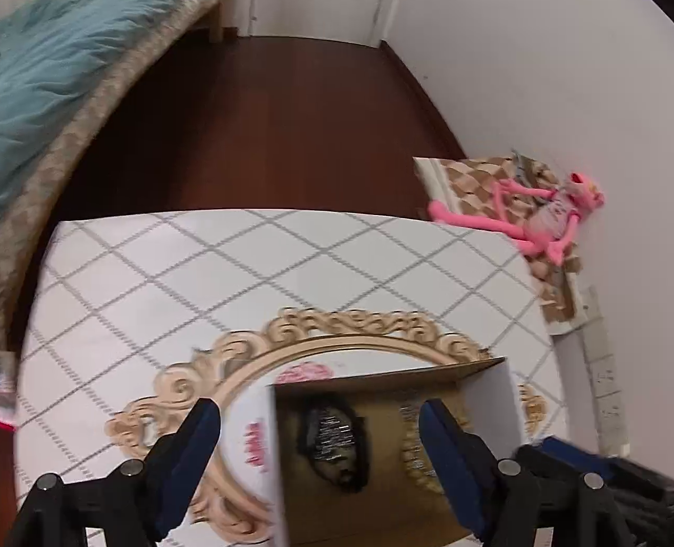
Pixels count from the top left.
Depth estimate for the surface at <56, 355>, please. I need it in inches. I'd say 7.8 in.
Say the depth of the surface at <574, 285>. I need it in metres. 0.646 m from the camera.
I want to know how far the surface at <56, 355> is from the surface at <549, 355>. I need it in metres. My estimate is 0.514 m.
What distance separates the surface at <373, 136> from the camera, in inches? Looks like 47.6 in.
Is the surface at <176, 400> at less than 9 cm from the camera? no
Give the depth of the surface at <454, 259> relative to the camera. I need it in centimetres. Roughly 34.3 cm from the viewpoint.
